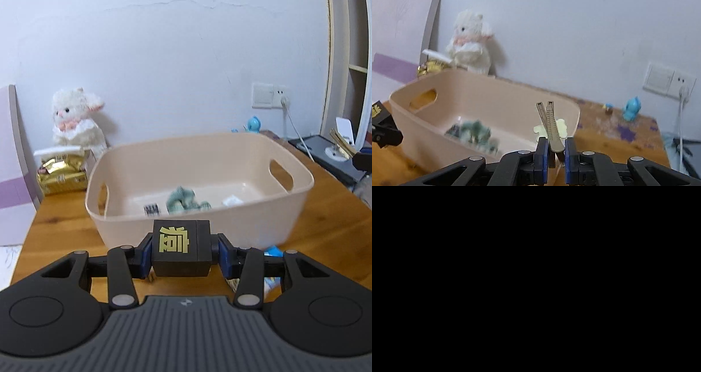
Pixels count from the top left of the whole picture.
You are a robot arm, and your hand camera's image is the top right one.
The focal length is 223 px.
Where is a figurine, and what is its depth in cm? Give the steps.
Location: (632, 108)
Edge pixels: (624, 120), (638, 98)
Apparent size = sqrt((638 - 624)^2 + (120 - 98)^2) = 26 px
Real size ≈ 8.0 cm
Distance from the camera = focal length * real size / apparent size = 223 * 8.0 / 26 = 68.6 cm
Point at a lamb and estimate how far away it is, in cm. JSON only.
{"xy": [470, 45], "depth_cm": 64.3}
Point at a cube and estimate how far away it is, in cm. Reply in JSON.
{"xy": [376, 114], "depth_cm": 18.8}
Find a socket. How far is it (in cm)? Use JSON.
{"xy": [669, 80], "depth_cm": 65.8}
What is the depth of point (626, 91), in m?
0.707
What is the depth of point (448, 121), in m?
0.460
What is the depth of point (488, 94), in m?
0.452
